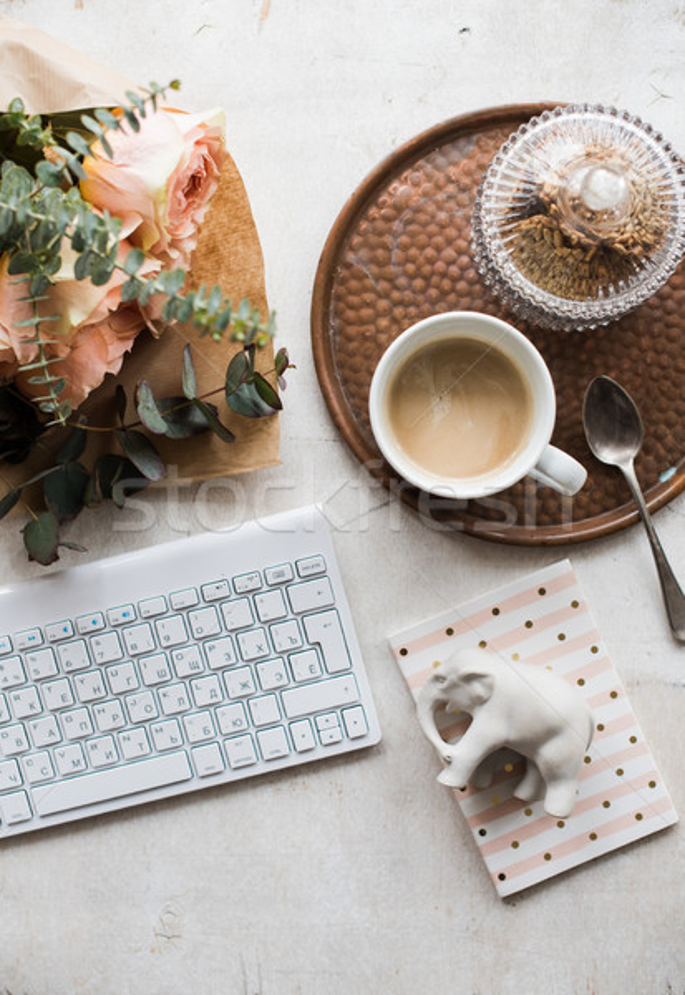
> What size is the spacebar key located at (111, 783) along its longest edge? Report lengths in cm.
8.6 cm
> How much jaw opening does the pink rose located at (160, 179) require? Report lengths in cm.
6.5 cm
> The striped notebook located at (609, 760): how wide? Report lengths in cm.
11.3 cm
